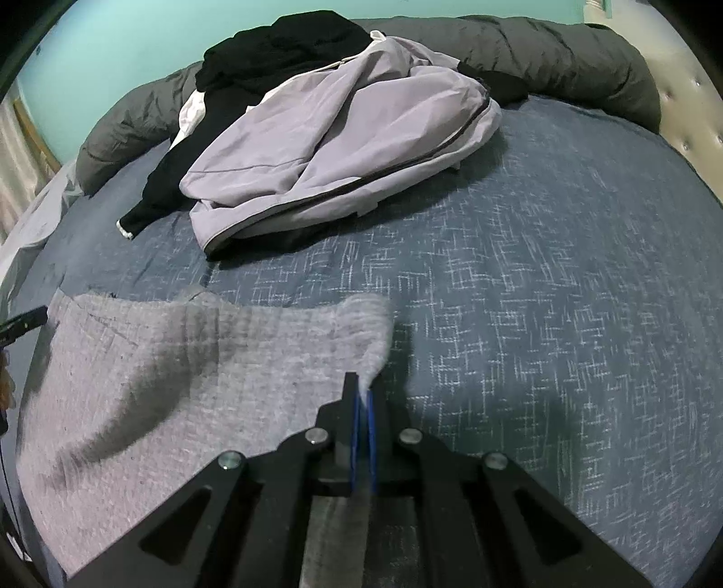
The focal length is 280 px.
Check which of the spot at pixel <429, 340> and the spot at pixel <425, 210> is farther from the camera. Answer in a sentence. I'd go with the spot at pixel <425, 210>.
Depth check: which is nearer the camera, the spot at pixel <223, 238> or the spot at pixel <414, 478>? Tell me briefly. The spot at pixel <414, 478>, it seems.
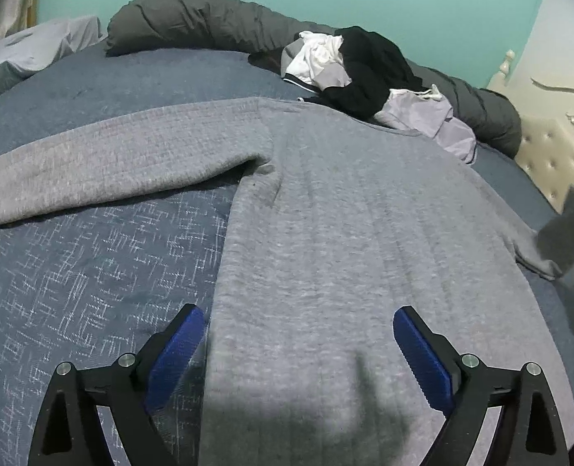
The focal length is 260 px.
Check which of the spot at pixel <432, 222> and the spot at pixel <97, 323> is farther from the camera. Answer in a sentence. I'd go with the spot at pixel <432, 222>.
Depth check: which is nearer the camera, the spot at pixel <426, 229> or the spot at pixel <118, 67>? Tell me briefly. The spot at pixel <426, 229>, it seems.
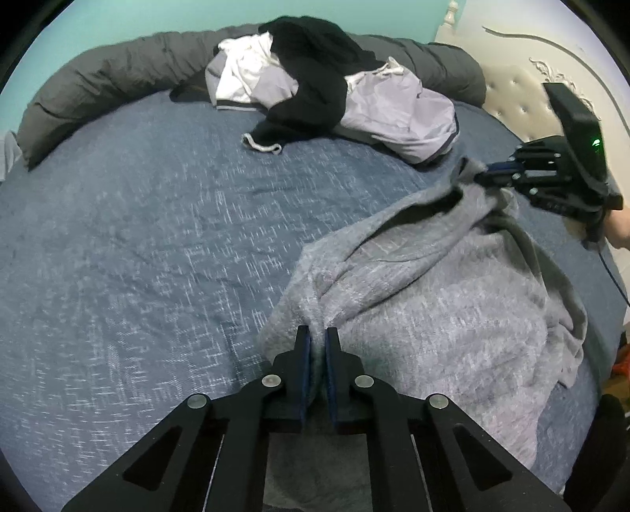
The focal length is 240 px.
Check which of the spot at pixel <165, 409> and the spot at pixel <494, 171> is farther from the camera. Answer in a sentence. I'd go with the spot at pixel <494, 171>.
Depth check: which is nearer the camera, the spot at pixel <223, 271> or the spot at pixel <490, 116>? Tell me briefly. The spot at pixel <223, 271>, it seems.
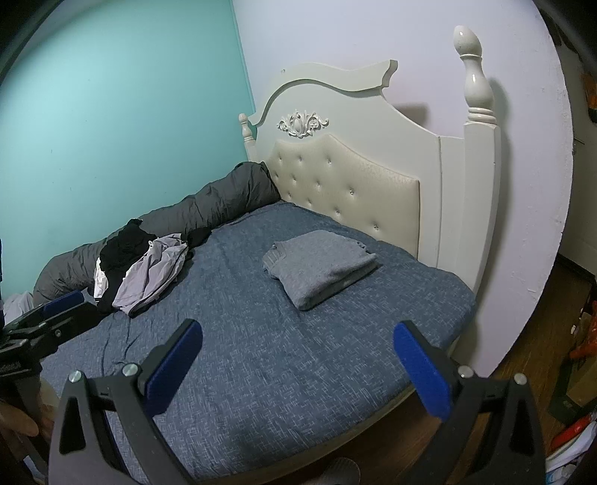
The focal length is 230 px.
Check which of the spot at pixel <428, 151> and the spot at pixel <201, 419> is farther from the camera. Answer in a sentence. I'd go with the spot at pixel <428, 151>.
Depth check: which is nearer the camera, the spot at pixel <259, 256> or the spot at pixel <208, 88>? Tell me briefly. The spot at pixel <259, 256>, it seems.
